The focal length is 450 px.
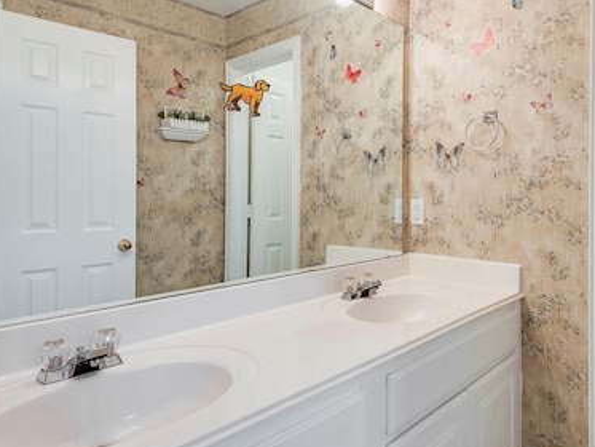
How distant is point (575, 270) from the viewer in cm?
150

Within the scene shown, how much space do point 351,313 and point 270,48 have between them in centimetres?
95

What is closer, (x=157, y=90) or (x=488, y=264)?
(x=157, y=90)

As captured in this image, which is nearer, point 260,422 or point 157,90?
point 260,422

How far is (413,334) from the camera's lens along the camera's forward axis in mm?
1180

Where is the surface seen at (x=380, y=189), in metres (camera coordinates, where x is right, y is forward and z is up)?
(0.38, 1.96, 0.15)

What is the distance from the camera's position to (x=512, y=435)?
1.62 m

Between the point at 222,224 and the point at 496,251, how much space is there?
107cm

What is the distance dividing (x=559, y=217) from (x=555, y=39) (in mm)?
664

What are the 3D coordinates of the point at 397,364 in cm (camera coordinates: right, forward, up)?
(25, 111, -35)

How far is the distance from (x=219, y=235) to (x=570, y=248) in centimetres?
123

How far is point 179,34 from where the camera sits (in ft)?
4.33

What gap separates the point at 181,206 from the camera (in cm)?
137

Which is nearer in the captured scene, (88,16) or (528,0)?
(88,16)

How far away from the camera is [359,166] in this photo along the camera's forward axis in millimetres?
1878

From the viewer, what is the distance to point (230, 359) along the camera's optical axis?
41.8 inches

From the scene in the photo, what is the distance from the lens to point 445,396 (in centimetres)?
127

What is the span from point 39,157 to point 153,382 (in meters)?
0.56

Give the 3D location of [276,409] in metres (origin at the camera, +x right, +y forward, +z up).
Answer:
(-0.03, 0.84, -0.33)

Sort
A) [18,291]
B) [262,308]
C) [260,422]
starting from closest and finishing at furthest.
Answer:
[260,422] → [18,291] → [262,308]

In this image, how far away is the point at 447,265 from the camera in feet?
6.21

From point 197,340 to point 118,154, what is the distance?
52cm

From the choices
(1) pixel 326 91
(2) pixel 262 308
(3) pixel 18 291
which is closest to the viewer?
(3) pixel 18 291
